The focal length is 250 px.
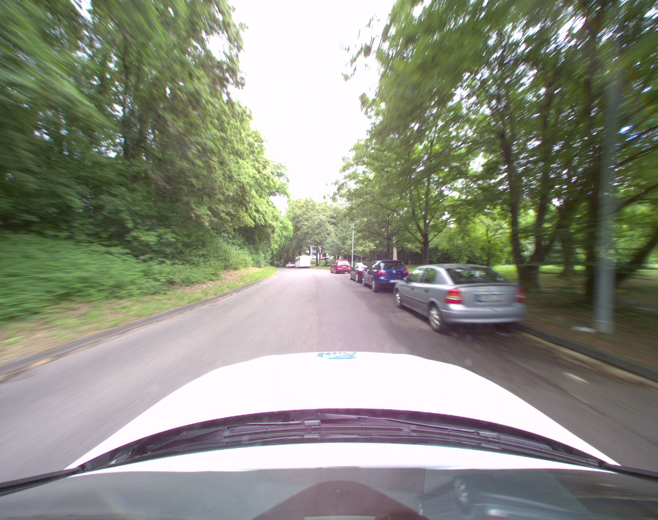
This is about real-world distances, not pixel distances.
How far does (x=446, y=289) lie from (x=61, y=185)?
11.6m

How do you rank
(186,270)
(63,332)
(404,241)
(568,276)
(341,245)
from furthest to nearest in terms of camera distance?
(341,245) > (404,241) > (186,270) > (568,276) > (63,332)

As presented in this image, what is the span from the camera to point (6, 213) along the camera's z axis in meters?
7.02

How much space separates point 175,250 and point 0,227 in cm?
475

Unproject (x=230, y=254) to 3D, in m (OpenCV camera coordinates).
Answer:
(-7.65, -0.27, 18.34)

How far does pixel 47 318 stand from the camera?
4.93 metres

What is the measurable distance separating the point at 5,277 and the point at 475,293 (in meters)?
9.38

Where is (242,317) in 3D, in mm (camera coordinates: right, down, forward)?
(-2489, 1591, 6695)

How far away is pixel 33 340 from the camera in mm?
4192

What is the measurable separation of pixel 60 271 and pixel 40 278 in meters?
0.59

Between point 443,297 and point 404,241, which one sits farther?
point 404,241

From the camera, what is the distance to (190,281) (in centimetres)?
1101

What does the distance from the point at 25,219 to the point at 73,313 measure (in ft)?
18.2

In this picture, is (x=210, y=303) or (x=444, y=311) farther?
(x=210, y=303)

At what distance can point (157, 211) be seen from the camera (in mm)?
10330

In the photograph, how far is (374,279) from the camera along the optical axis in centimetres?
1163

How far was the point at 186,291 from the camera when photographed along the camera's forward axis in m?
9.52

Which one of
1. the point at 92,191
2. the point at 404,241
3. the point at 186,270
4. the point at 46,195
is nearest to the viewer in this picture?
the point at 46,195

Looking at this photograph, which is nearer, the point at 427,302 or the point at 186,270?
the point at 427,302

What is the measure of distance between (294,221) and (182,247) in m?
44.5

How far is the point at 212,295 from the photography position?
998cm

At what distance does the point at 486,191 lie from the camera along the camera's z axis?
325 inches

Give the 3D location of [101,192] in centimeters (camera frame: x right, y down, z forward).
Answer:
(-911, -256, 966)
